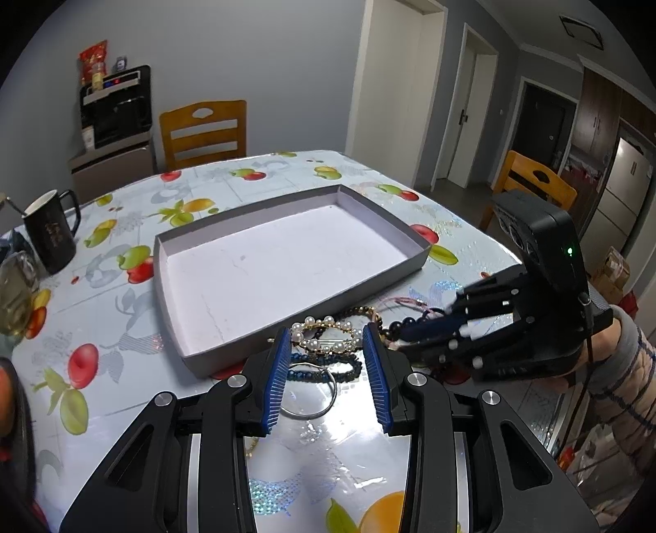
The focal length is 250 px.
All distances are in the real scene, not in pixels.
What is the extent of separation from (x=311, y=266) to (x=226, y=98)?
4.260 ft

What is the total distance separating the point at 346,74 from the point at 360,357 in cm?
173.9

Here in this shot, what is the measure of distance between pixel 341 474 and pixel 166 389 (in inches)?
6.04

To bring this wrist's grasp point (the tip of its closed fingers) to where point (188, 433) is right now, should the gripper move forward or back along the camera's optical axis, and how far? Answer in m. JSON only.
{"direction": "back", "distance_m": 0.071}

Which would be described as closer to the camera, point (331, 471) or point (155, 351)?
point (331, 471)

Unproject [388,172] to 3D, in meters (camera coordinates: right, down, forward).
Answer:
(0.561, -0.933, 2.204)

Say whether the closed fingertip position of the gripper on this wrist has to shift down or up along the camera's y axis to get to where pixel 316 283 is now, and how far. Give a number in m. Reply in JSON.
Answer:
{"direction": "up", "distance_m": 0.022}

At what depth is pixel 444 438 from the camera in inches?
2.02

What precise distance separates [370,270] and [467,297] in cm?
12.3

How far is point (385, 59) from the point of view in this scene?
4.423 feet

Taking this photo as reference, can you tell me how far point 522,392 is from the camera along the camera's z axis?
181mm

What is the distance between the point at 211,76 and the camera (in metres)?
0.908

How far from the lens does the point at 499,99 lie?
221.0 cm

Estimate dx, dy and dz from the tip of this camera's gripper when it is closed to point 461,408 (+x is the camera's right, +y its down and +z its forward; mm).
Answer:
(44, 10, -65)

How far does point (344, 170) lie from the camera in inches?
22.39

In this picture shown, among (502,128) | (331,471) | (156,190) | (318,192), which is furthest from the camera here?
(502,128)

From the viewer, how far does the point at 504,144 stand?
9.270 feet

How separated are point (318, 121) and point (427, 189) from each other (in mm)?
1647

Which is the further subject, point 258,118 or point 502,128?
point 502,128

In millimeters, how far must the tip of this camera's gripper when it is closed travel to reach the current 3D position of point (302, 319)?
79

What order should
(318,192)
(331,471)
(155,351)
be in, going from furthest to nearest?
(318,192) → (155,351) → (331,471)

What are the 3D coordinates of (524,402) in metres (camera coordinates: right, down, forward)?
(0.199, 0.133, 0.172)

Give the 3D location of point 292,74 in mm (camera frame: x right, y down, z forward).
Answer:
(-210, -1143, 1127)

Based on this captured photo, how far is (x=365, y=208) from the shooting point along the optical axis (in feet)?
1.212

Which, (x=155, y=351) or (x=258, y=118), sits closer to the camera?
(x=155, y=351)

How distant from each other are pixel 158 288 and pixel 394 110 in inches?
86.65

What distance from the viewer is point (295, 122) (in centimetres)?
135.7
